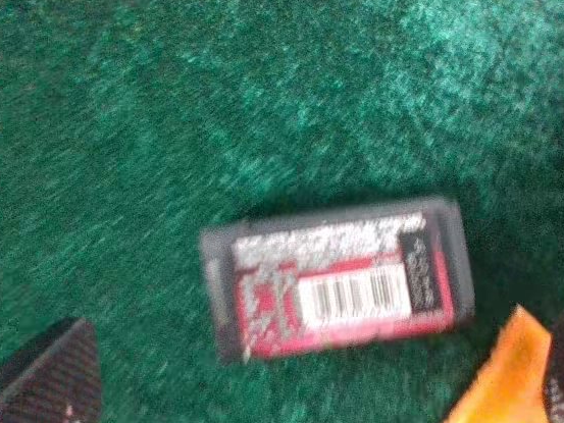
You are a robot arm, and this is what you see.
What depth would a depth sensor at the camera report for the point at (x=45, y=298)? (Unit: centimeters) 24.4
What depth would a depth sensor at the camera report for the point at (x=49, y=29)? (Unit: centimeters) 28.2
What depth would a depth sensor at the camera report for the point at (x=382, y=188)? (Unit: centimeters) 25.3
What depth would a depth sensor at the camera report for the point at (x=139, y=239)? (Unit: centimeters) 25.1
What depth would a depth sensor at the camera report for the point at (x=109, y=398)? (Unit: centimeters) 23.3
